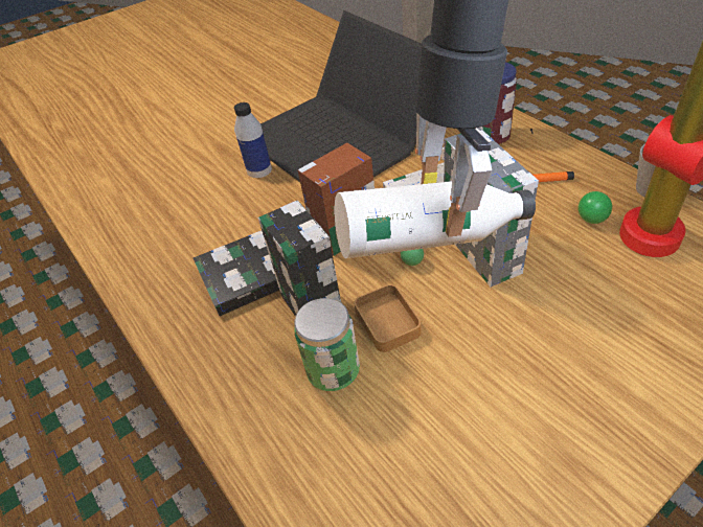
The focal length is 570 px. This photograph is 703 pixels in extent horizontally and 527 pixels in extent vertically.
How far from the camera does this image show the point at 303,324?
0.74 meters

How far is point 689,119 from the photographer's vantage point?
0.75 m

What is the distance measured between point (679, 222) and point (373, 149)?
0.59 m

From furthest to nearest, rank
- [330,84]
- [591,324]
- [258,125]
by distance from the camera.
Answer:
[330,84], [258,125], [591,324]

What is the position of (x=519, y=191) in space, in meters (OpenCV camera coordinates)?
(0.169, -0.072, 0.559)

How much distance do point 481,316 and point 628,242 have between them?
292 mm

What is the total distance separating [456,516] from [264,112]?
39.28 inches

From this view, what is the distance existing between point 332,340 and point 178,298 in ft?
1.17

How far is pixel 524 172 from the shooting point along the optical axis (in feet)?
2.60

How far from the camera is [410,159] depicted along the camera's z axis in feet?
3.81

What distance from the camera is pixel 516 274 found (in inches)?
35.78

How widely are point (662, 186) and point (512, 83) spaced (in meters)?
0.37

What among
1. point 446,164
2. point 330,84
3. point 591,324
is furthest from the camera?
point 330,84

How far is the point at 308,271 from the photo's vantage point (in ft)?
2.58

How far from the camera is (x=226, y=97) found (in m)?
1.41

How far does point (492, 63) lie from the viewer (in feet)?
1.40

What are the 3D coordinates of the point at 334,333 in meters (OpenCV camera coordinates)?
(-0.022, 0.089, 0.722)

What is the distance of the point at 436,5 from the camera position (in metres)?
0.42

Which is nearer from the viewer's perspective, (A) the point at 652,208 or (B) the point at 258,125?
(A) the point at 652,208

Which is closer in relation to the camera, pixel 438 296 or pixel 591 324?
pixel 591 324

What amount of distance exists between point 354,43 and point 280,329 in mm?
703

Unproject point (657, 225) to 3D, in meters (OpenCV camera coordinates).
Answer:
(0.493, -0.062, 0.883)
